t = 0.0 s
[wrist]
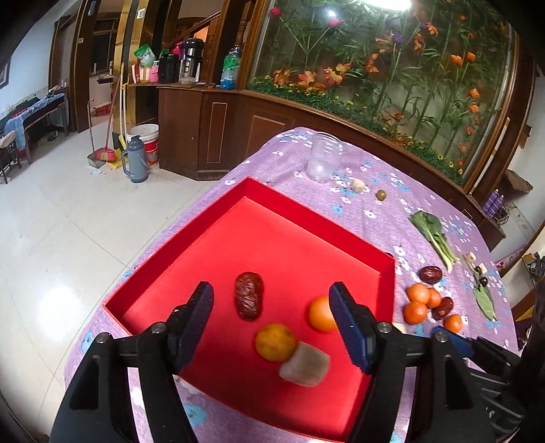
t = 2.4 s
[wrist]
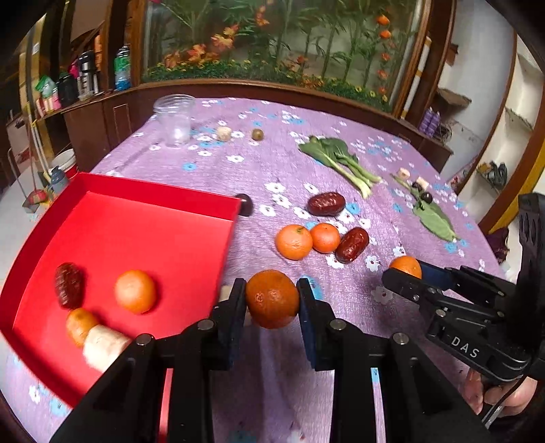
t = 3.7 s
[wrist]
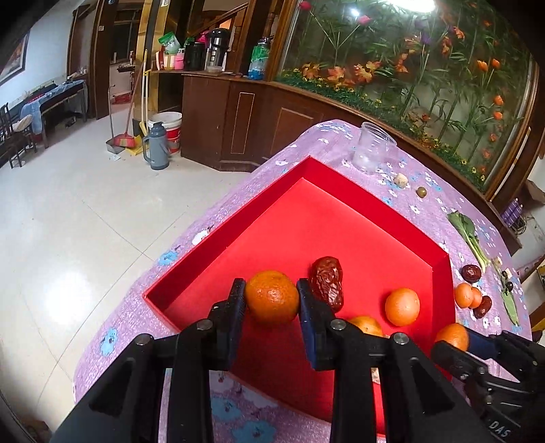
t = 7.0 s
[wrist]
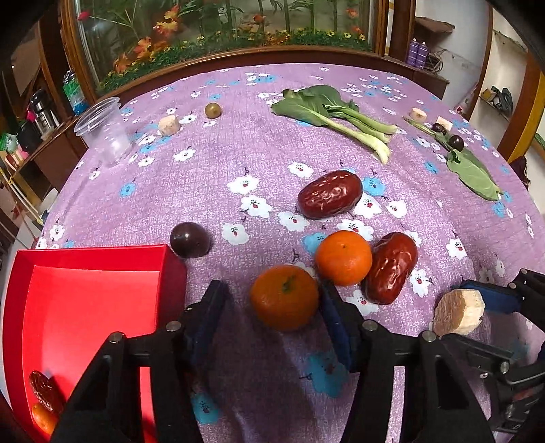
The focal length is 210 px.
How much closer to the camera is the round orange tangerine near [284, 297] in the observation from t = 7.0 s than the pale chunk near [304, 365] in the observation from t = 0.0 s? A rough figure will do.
4 cm

